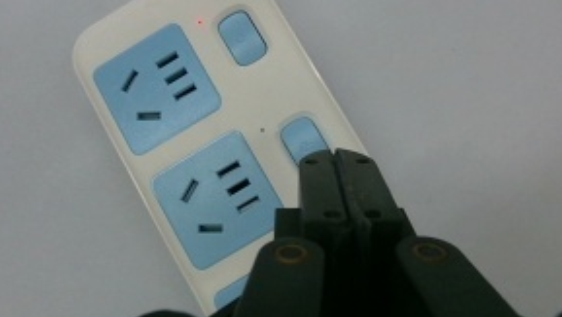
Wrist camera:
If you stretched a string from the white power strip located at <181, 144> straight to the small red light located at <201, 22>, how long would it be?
Roughly 0.041 m in a straight line.
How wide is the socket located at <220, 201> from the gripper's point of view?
The socket located at <220, 201>: about 0.034 m.
